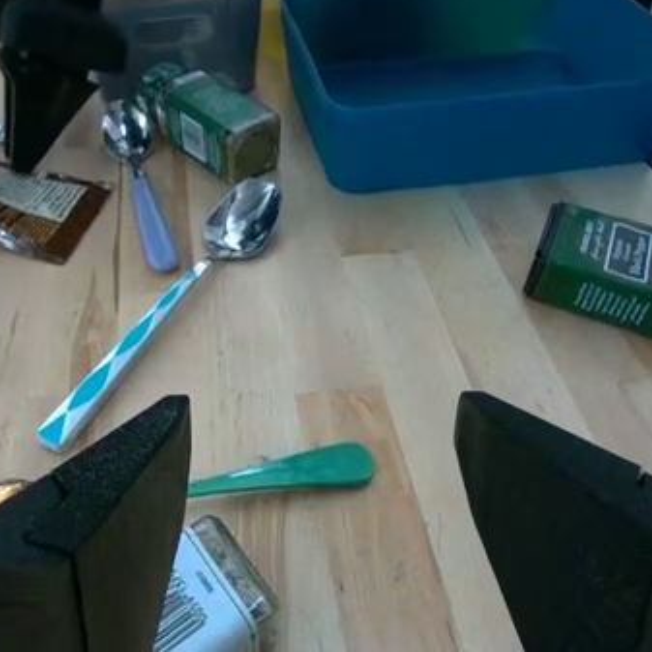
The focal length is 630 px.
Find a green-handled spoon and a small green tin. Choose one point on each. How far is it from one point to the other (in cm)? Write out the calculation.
Green-handled spoon: pixel (283, 469), depth ≈ 26.8 cm
Small green tin: pixel (211, 120), depth ≈ 40.1 cm
Difference in the image plane ≈ 19.4 cm
Depth difference = 40.1 - 26.8 = 13.3 cm
Straight-line distance = √(difference in the image plane² + depth difference²) = √(19.4² + 13.3²) = 23.5 cm
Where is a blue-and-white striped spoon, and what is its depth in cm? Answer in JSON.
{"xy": [151, 324], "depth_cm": 32.0}
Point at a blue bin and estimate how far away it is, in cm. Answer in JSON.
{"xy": [488, 62], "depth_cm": 52.7}
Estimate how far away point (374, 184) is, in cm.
39.8
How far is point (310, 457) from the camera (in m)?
0.272
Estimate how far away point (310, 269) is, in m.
0.362
